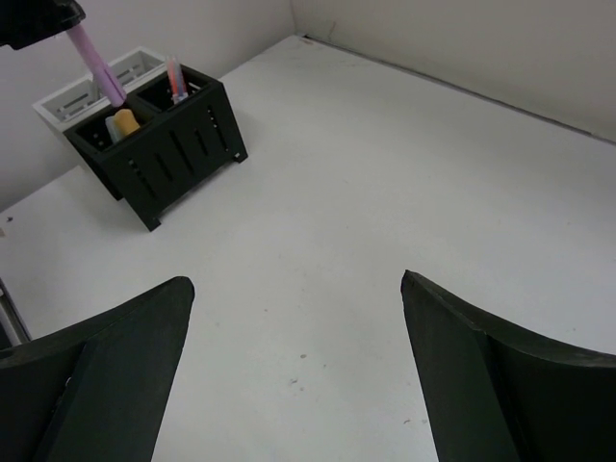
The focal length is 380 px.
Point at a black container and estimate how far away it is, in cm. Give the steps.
Location: (185, 140)
Edge pixels: (130, 92), (199, 182)
Apparent span = √((199 − 130)² + (182 − 92)²) = 113 px
Real span ≈ 15.0 cm
Depth = focal length × real span / apparent span = 380 × 15.0 / 113 = 50.4 cm
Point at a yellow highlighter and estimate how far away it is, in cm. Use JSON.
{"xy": [125, 120], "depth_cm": 48.9}
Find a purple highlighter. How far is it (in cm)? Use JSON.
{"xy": [112, 89], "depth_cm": 43.1}
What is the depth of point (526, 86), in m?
0.573
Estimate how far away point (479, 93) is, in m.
0.636
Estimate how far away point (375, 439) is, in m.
0.337
